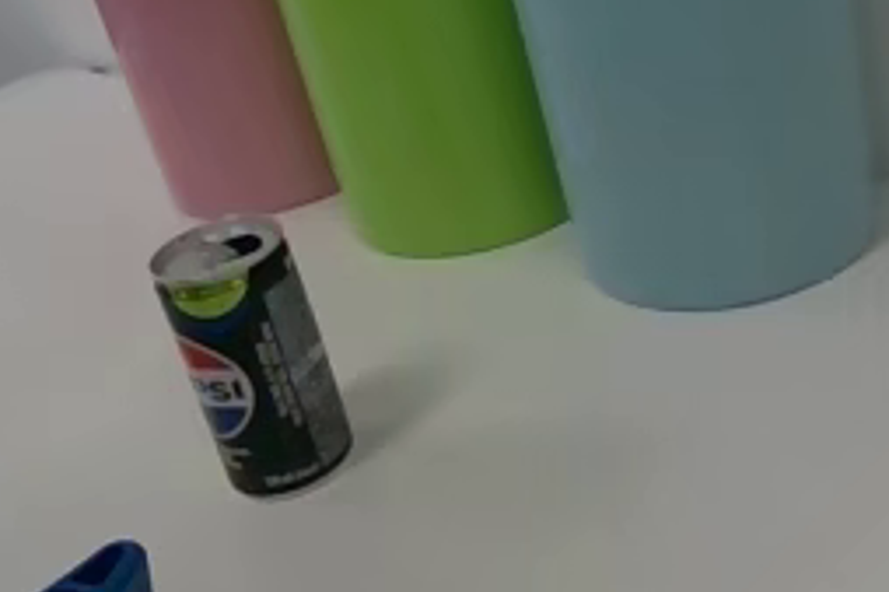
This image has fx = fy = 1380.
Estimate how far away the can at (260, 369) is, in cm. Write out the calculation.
True span ≈ 11.3 cm
Endpoints: (204, 221), (304, 486)
Apparent span = sqrt((304 - 204)^2 + (486 - 221)^2) = 283 px
Distance = focal length * true span / apparent span = 1380 * 11.3 / 283 = 55.1 cm
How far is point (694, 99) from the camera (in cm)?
58.1
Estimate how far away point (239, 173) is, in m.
0.805
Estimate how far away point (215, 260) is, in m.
0.523
